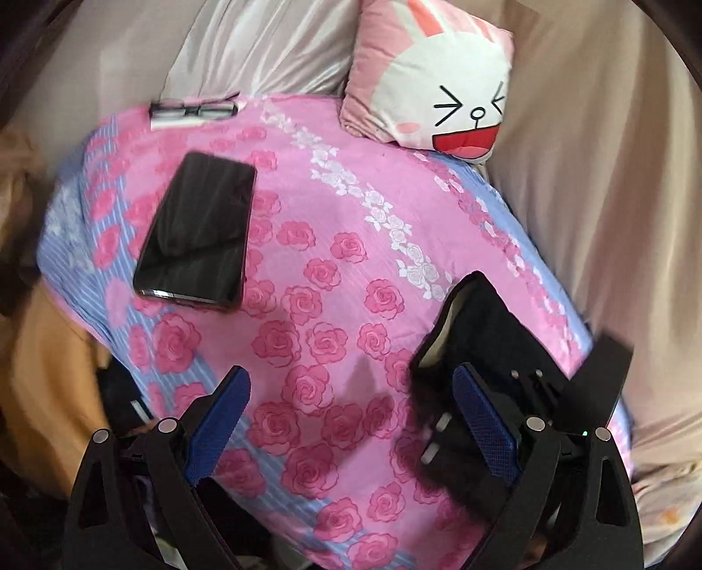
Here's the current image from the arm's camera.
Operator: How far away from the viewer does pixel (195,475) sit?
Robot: I'd estimate 0.055 m.
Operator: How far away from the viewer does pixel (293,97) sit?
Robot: I'd estimate 0.391 m.
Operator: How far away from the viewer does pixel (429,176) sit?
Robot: I'd estimate 0.438 m.
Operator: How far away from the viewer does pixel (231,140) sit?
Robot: I'd estimate 0.259 m.
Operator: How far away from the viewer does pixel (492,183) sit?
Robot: I'd estimate 0.568 m.
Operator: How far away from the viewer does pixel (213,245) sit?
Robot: I'd estimate 0.178 m.
